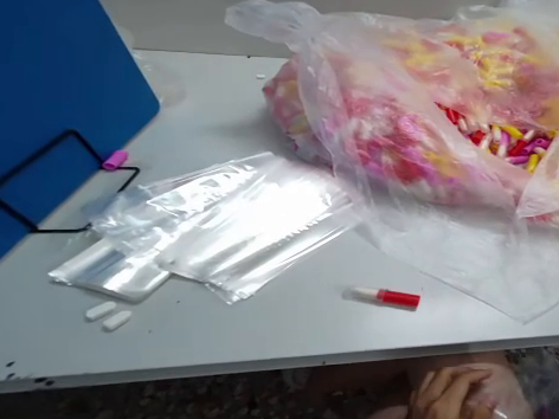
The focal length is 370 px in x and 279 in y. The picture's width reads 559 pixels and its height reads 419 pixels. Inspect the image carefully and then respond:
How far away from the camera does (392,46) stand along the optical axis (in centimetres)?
61.6

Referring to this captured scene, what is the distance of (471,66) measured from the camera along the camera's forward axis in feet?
1.935

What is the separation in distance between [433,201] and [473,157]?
0.102 meters

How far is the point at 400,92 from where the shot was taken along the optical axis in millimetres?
518

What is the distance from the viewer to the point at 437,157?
17.85 inches

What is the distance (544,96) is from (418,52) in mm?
251

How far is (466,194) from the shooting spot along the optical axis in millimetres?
471

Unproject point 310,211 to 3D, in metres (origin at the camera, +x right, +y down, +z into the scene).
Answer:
(0.039, 0.005, 0.528)

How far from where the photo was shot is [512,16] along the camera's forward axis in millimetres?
638

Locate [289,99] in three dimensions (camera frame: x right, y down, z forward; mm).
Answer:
(12, -235, 633)

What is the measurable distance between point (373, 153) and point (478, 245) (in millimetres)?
212

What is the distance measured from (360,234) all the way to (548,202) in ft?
0.819

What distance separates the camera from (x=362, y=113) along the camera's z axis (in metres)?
0.501

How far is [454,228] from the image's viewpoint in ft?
1.500

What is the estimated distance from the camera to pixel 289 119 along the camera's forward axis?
0.619 metres

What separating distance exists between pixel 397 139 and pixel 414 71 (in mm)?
203

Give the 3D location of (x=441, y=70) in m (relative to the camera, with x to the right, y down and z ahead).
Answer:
(0.246, -0.306, 0.555)
